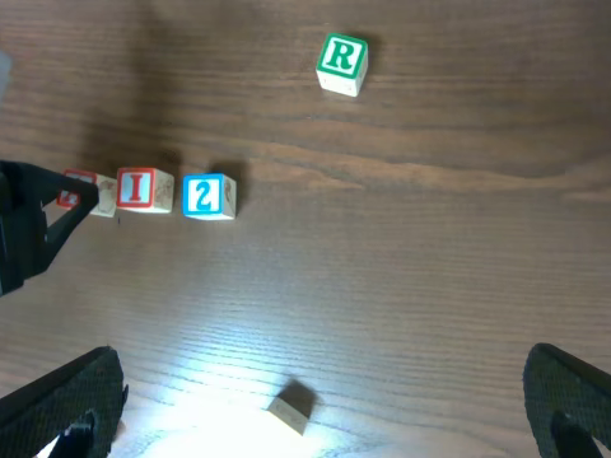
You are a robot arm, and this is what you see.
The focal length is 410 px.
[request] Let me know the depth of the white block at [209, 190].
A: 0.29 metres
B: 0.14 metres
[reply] A
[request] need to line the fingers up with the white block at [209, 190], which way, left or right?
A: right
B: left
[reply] B
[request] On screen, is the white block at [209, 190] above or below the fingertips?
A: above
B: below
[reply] A
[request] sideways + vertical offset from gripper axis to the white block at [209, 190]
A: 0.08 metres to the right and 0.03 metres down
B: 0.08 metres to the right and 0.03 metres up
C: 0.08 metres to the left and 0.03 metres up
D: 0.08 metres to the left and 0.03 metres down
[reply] D
